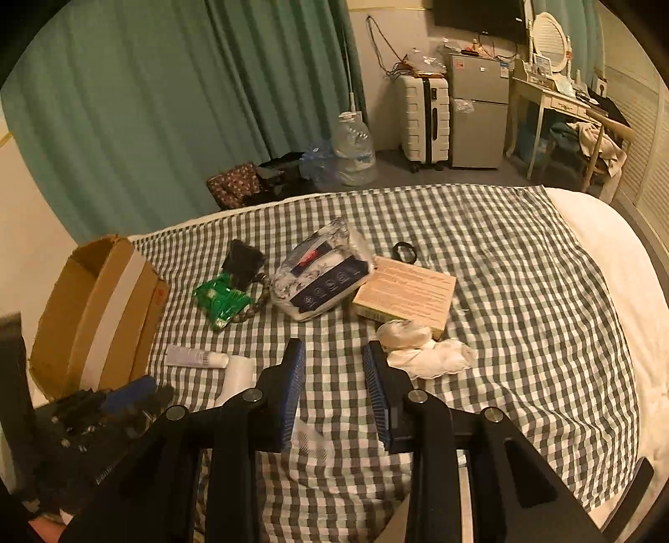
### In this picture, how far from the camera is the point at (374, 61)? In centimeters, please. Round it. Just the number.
122

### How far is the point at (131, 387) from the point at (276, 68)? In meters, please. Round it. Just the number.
1.98

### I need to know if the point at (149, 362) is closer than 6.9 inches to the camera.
No.

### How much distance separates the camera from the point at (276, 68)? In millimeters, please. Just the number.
1313

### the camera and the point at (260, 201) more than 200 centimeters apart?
No.

